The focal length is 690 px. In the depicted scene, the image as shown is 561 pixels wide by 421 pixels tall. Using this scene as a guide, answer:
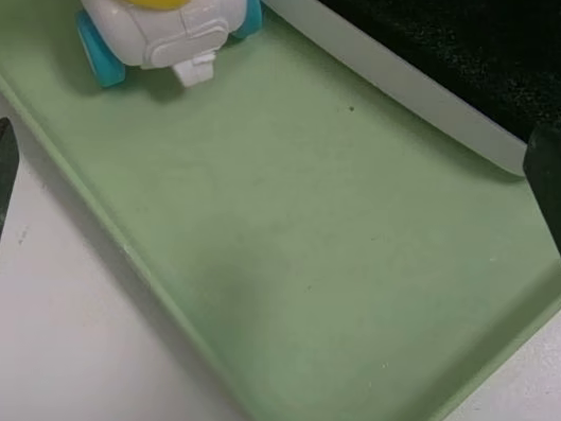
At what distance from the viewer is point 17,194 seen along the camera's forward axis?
21.2 centimetres

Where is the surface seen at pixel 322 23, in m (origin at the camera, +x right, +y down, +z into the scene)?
(0.013, -0.060, 0.218)

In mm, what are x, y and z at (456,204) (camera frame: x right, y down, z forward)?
(55, -2, 224)

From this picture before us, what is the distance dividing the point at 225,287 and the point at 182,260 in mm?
15

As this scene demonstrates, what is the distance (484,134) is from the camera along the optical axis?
0.213 meters

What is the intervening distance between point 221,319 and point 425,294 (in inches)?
2.47

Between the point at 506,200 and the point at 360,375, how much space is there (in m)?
0.073

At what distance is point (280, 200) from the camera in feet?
0.715

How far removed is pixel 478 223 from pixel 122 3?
0.129 m

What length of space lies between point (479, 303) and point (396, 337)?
0.093 feet

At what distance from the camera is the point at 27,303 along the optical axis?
203 millimetres

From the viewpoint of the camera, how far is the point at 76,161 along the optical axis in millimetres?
214

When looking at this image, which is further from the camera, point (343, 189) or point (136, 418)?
point (343, 189)

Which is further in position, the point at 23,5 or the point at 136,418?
the point at 23,5

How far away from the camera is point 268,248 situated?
214 millimetres

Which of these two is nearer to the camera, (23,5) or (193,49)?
(193,49)

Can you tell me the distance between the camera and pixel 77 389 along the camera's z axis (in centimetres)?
19.9

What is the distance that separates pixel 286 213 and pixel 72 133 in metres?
0.074

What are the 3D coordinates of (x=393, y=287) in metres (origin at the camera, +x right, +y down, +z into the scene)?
(0.034, 0.023, 0.214)

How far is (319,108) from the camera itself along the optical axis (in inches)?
8.97

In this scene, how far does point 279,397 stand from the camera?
0.203m
